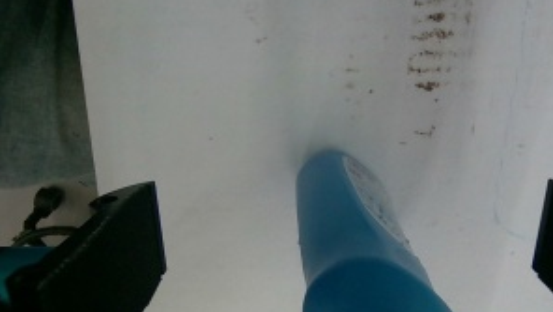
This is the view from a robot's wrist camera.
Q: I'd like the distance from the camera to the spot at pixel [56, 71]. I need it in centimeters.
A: 37.9 centimeters
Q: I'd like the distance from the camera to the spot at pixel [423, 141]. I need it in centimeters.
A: 28.9 centimeters
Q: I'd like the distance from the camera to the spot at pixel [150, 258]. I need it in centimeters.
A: 9.5 centimeters
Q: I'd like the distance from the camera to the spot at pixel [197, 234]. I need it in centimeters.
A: 31.6 centimeters
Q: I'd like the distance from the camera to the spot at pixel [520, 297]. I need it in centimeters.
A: 31.6 centimeters
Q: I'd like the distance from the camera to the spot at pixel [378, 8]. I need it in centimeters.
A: 26.7 centimeters
